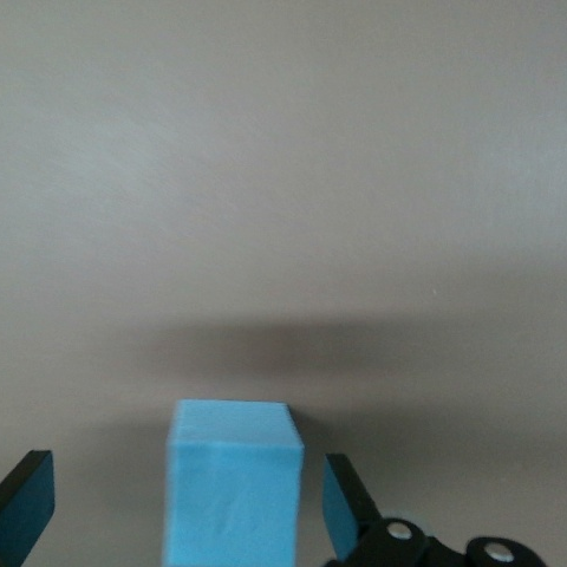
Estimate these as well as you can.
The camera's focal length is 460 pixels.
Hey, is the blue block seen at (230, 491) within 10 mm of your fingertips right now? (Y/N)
N
